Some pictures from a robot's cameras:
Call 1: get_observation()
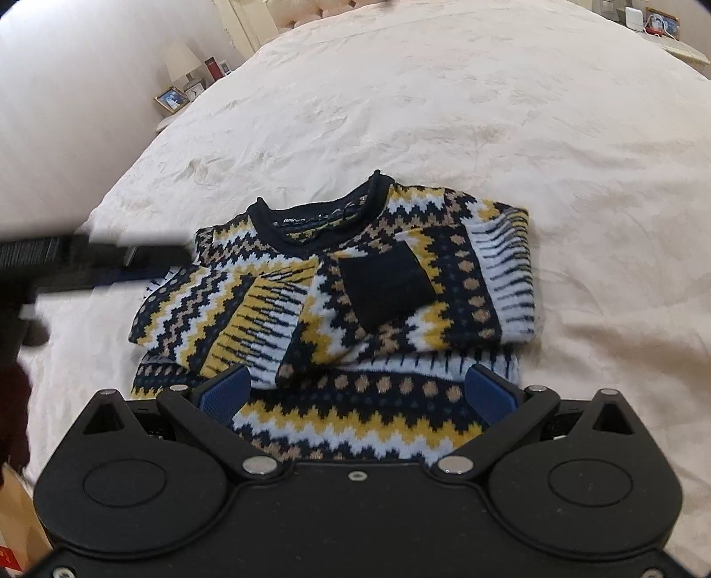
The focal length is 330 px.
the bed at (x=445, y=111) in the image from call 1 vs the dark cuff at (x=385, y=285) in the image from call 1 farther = the bed
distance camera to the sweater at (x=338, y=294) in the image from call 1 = 264 mm
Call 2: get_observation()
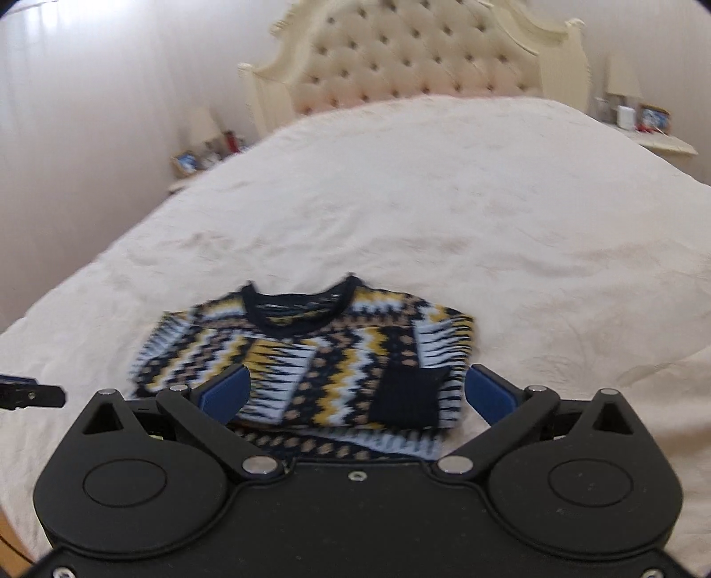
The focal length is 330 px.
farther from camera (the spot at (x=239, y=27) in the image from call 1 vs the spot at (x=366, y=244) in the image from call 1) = the spot at (x=239, y=27) in the image from call 1
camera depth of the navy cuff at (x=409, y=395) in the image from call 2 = 270 mm
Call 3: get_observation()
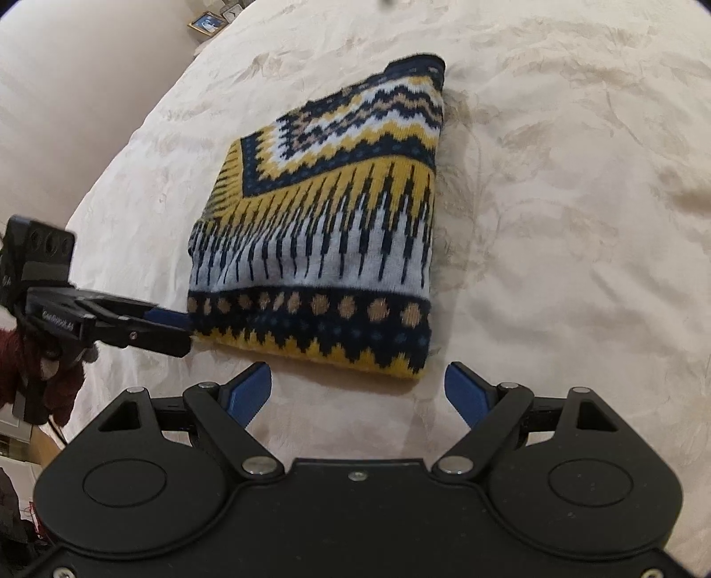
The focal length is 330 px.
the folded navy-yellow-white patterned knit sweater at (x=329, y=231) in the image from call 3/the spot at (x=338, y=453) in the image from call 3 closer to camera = the spot at (x=338, y=453) in the image from call 3
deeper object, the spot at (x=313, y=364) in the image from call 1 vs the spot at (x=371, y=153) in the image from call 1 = the spot at (x=371, y=153) in the image from call 1
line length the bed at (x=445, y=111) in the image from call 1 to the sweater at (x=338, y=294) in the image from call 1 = 322 mm
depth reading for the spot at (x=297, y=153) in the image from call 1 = 451 mm
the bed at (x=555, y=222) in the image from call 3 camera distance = 171 mm
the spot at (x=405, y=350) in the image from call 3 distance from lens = 166 mm
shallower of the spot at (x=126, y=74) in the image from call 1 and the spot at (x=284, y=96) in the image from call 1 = the spot at (x=284, y=96) in the image from call 1
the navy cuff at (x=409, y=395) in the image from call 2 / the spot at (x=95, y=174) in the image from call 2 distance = 1776 mm
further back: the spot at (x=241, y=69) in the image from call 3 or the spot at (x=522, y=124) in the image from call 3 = the spot at (x=241, y=69) in the image from call 3
